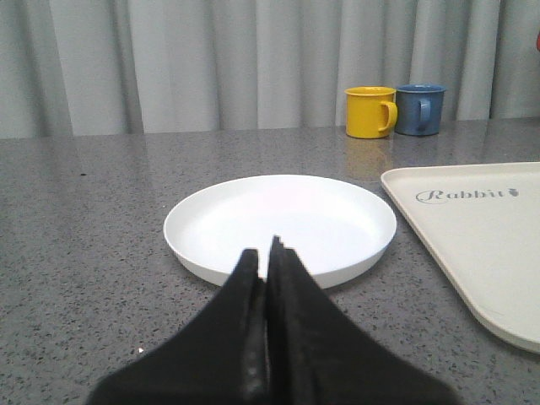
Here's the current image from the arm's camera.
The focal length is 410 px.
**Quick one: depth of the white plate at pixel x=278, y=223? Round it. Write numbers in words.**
Thirty-seven centimetres

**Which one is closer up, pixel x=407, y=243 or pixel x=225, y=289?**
Pixel x=225, y=289

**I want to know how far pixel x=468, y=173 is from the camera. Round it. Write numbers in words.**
Forty-five centimetres

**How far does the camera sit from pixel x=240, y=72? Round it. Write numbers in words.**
Seventy centimetres

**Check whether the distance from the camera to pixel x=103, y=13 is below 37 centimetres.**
No

